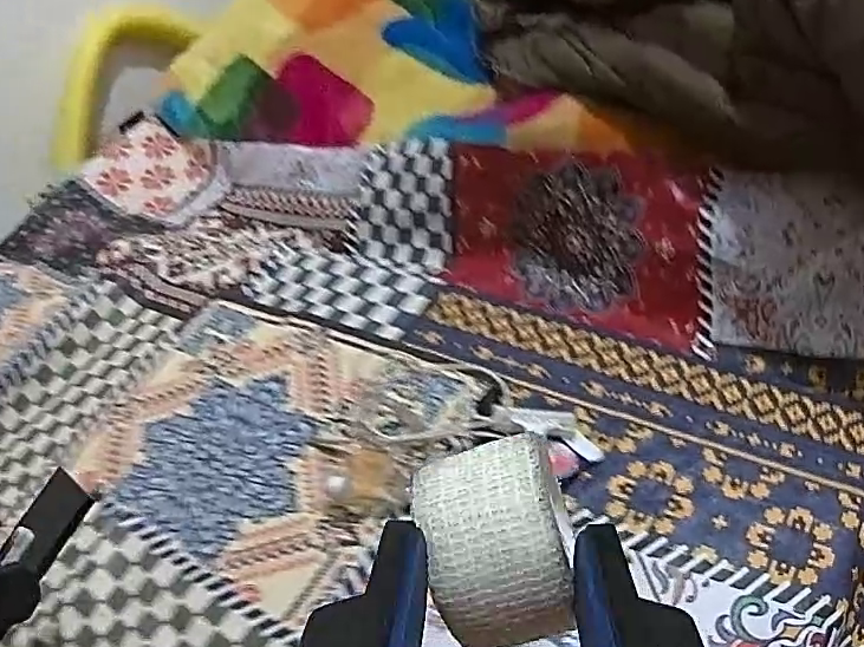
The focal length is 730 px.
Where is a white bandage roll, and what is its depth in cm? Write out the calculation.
Pixel: (487, 511)
Opposite edges: (474, 449), (519, 642)
Size in the image = sqrt((519 - 474)**2 + (642 - 449)**2) = 198 px
Physical size ~ 3.5 cm
Depth = focal length * physical size / size in the image = 730 * 3.5 / 198 = 12.9 cm
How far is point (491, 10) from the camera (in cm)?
64.8
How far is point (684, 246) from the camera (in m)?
0.45
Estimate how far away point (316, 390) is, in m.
0.43
